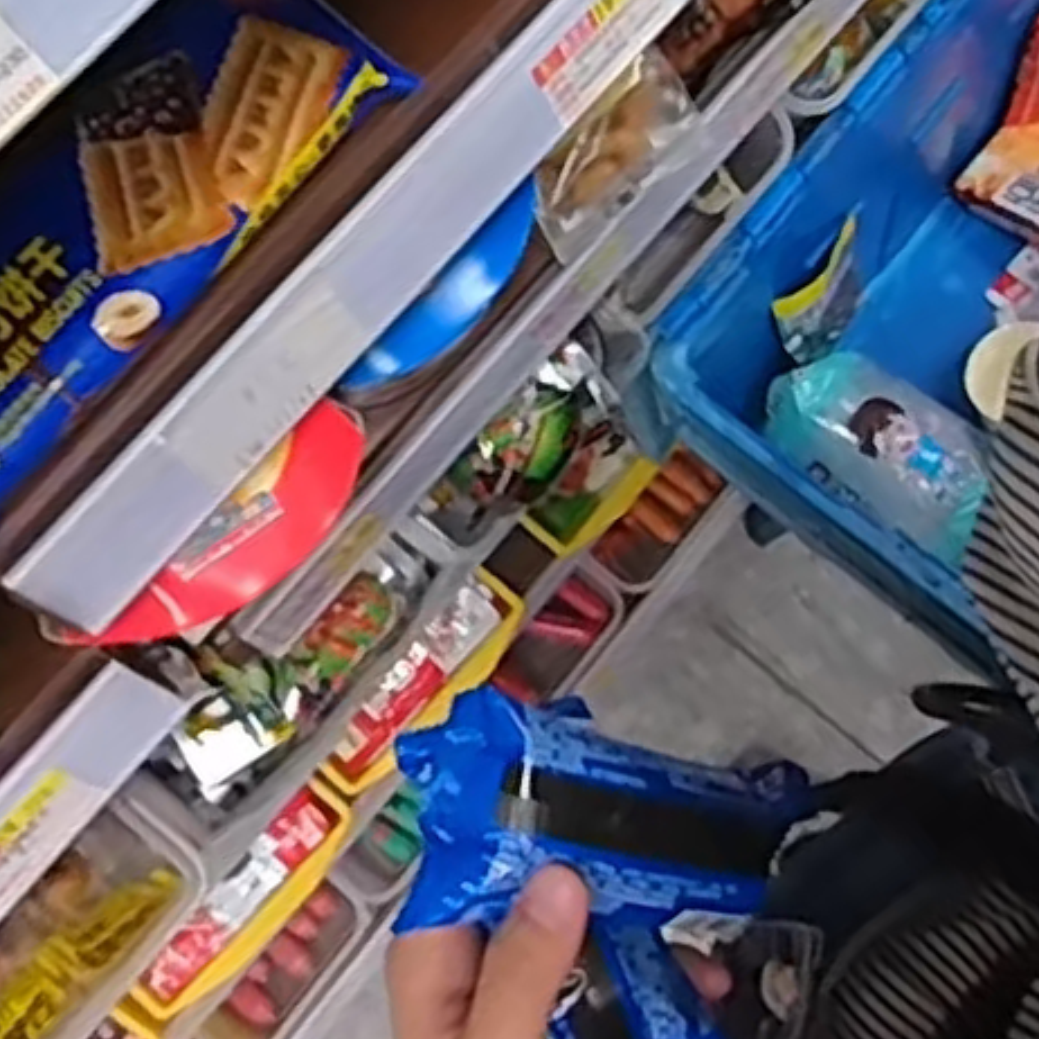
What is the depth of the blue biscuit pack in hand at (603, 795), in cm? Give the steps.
Edges: (418, 811), (812, 790)
True span ≈ 10.2 cm
Apparent span = √((812 − 418)² + (811 − 790)²) = 395 px
Focal length ≈ 1310 px
Depth = focal length × true span / apparent span = 1310 × 10.2 / 395 = 33.8 cm
